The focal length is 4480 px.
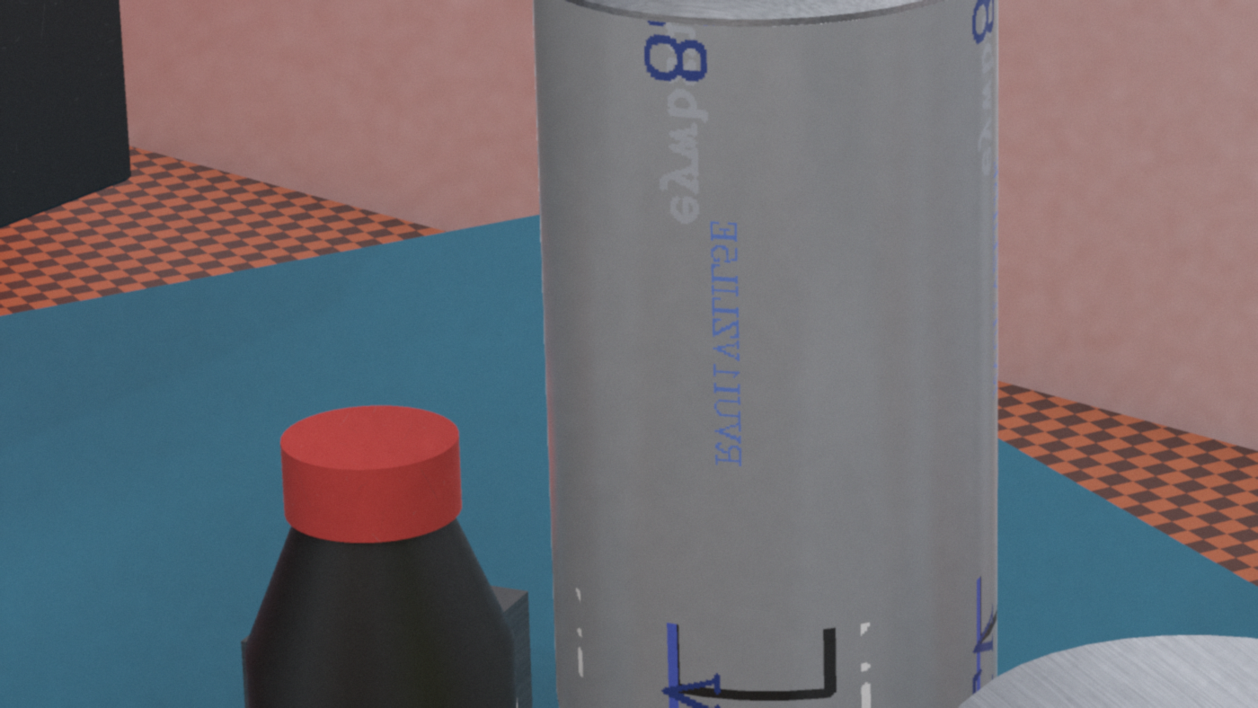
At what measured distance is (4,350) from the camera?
1163 mm

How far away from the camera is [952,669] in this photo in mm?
647

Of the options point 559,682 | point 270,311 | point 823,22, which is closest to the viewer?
point 823,22

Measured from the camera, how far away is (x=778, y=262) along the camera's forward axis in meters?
0.614

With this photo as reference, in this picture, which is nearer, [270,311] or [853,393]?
[853,393]

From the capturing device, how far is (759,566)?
630 mm

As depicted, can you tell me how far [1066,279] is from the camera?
373.3 cm

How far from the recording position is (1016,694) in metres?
0.582

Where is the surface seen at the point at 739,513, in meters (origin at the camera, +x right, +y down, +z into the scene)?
(0.015, 0.022, 0.627)

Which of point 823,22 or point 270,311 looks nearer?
point 823,22

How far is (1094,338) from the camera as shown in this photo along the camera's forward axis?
3.730 m

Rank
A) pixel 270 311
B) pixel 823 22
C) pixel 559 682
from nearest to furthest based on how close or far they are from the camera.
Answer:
pixel 823 22 < pixel 559 682 < pixel 270 311

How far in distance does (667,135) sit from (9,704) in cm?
38.2

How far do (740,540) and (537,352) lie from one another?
20.62 inches

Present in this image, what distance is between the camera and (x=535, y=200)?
13.582ft

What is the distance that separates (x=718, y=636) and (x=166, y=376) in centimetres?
52.4

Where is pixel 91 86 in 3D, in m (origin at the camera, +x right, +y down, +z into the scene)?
(-0.121, -0.060, 1.005)

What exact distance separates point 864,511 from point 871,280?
34 mm

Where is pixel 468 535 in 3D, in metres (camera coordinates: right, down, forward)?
(-0.037, 0.042, 1.035)

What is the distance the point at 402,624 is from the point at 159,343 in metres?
0.432

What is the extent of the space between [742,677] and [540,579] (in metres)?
0.375

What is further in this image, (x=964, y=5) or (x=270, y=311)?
(x=270, y=311)

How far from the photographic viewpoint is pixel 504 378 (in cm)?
113.3
